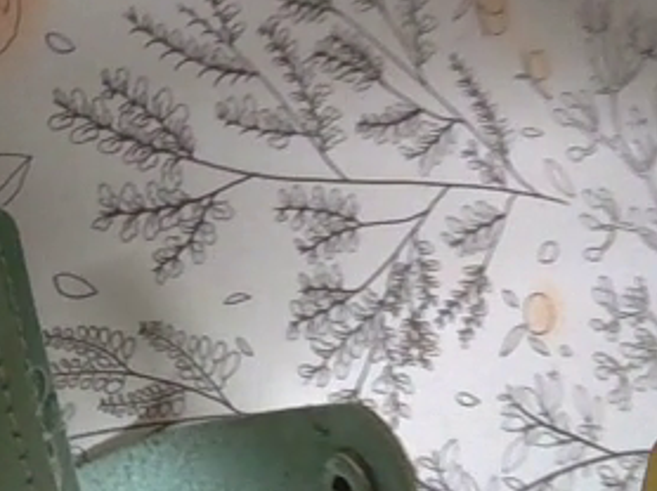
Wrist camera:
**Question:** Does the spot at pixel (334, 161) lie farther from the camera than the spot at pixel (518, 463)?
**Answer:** no

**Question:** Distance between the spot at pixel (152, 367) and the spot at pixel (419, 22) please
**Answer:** 8.9 cm

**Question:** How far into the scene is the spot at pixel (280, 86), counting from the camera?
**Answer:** 16.2 cm

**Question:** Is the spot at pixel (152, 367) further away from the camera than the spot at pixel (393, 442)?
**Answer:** yes

